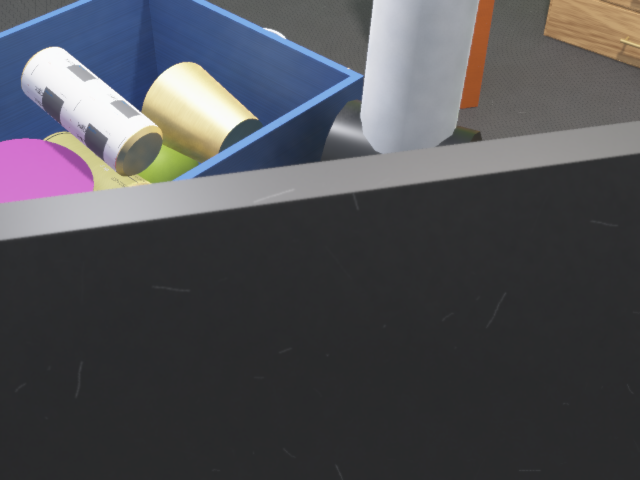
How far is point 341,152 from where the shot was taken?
0.70 metres

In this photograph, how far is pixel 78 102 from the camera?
0.76 m

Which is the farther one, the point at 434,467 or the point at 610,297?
the point at 434,467

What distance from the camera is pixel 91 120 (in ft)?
2.46

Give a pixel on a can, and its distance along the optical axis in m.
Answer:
(92, 111), 0.750 m

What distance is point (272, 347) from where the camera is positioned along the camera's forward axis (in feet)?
1.19

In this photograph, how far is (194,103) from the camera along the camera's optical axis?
2.611ft

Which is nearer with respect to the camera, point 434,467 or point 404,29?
point 434,467

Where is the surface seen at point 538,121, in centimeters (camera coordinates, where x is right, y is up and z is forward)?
(59.0, 32.0, 238.7)

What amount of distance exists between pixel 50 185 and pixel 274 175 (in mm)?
473

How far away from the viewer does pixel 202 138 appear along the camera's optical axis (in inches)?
31.10

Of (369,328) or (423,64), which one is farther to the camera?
(423,64)

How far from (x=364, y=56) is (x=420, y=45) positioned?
203.9cm

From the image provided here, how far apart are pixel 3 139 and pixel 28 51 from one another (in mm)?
93

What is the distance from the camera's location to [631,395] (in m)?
0.45

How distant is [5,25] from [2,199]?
223.2 centimetres

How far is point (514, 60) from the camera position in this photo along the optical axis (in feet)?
8.62

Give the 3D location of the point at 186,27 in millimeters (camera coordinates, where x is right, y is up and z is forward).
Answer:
(-139, 222, 922)
